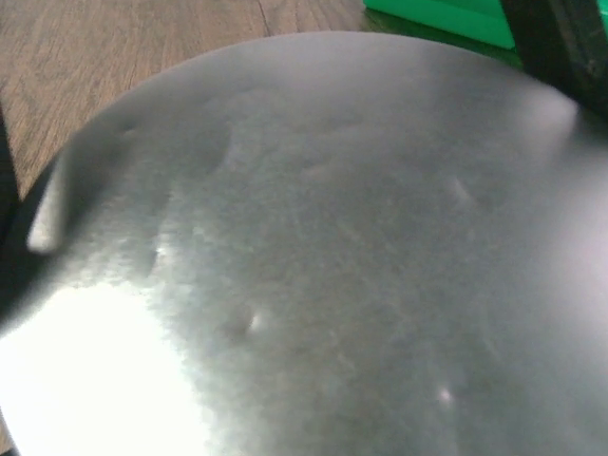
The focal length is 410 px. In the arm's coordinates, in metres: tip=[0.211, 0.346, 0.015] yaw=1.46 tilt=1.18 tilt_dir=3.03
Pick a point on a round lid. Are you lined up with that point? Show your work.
Round lid: pixel (329, 263)
Where the gripper would land if it went straight down: (342, 388)
Error right in the picture ~ -0.003 m
Error up in the picture ~ -0.009 m, ignoring height (the point only appears above the landing spot because of the viewpoint)
Picture right, in the arm's axes = (cos(yaw), sin(yaw)) = (cos(1.46), sin(1.46)) = (0.111, 0.994)
Picture up, in the arm's axes = (-sin(yaw), cos(yaw)) = (-0.994, 0.111)
Move = error right * picture right + error up * picture up = -0.003 * (0.111, 0.994) + (-0.009) * (-0.994, 0.111) = (0.009, -0.004) m
Goal = tip + move = (0.211, 0.346) + (0.009, -0.004) = (0.220, 0.342) m
Distance to move = sqrt(0.009**2 + (-0.004)**2) = 0.010 m
Lined up (within 0.02 m)? 0.010 < 0.02, so yes
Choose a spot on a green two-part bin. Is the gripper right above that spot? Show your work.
Green two-part bin: pixel (468, 12)
Where the gripper would land if it went straight down: (342, 388)
Error right in the picture ~ 0.063 m
Error up in the picture ~ 0.190 m
Picture right, in the arm's axes = (cos(yaw), sin(yaw)) = (cos(1.46), sin(1.46)) = (0.111, 0.994)
Picture up, in the arm's axes = (-sin(yaw), cos(yaw)) = (-0.994, 0.111)
Move = error right * picture right + error up * picture up = 0.063 * (0.111, 0.994) + 0.190 * (-0.994, 0.111) = (-0.182, 0.084) m
Goal = tip + move = (0.211, 0.346) + (-0.182, 0.084) = (0.029, 0.430) m
Distance to move = sqrt((-0.182)**2 + 0.084**2) = 0.200 m
Lined up (within 0.02 m)? 0.200 >= 0.02, so no
